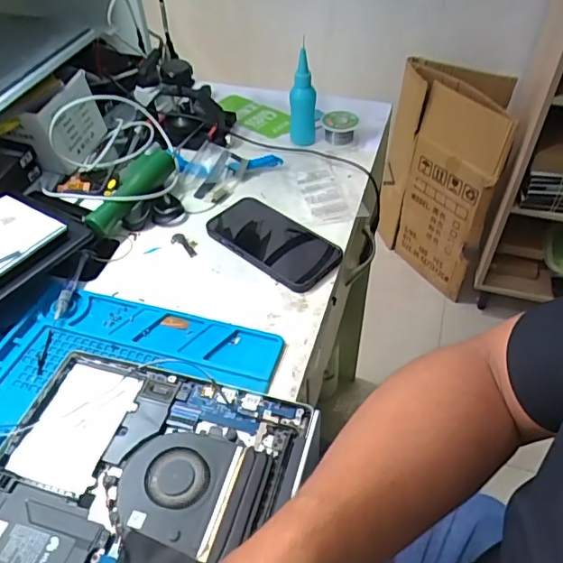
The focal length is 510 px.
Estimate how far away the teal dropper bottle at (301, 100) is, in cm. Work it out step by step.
Edges: (304, 40), (304, 146)
Actual size ≈ 13.4 cm
Size in pixels = 146 - 40 = 106 px
Distance from the camera = focal length * actual size / size in pixels = 510 * 13.4 / 106 = 64.5 cm
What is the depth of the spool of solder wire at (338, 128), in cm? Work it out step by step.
Edges: (321, 123), (358, 123)
Actual size ≈ 4.8 cm
Size in pixels = 358 - 321 = 37 px
Distance from the camera = focal length * actual size / size in pixels = 510 * 4.8 / 37 = 66.2 cm
